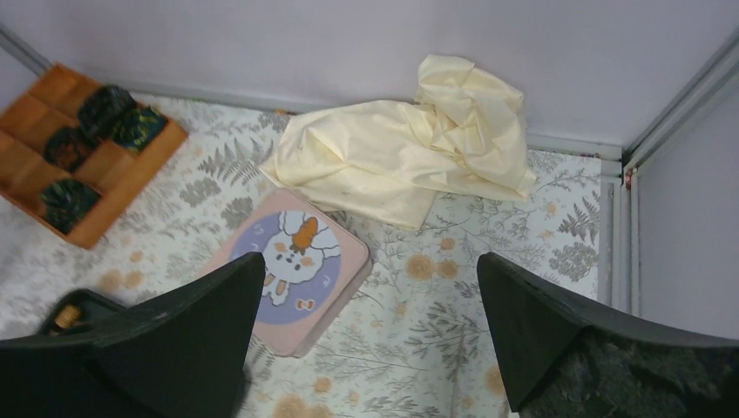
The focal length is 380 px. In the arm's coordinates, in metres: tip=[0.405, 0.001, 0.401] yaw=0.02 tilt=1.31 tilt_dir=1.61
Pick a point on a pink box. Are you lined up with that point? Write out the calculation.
Pink box: pixel (316, 256)
Going straight down, the gripper lands at: (402, 349)
Offset right in the picture ≈ -0.113 m
Offset up in the picture ≈ 0.119 m
Picture right, in the arm's axes = (cos(yaw), sin(yaw)) = (cos(0.02), sin(0.02)) = (1.000, 0.020)
Picture up, in the arm's axes = (-sin(yaw), cos(yaw)) = (-0.020, 1.000)
Move = offset right * picture right + offset up * picture up = -0.113 * (1.000, 0.020) + 0.119 * (-0.020, 1.000) = (-0.115, 0.117) m
Goal = tip + move = (0.405, 0.001) + (-0.115, 0.117) = (0.290, 0.118) m
Length of the move = sqrt((-0.115)^2 + 0.117^2) = 0.164 m
Lined up (within 0.02 m)? 0.164 >= 0.02, so no
